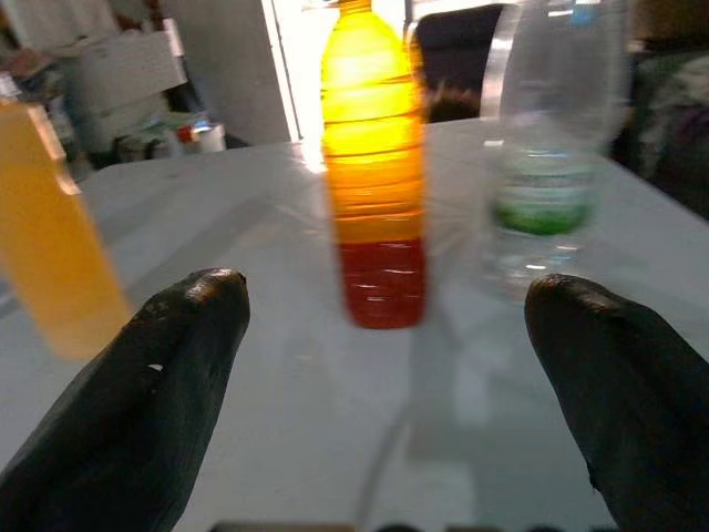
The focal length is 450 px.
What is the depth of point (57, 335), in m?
0.27
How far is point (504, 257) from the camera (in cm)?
27.6
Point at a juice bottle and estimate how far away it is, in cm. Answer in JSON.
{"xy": [372, 139], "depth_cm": 22.5}
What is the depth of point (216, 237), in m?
0.45
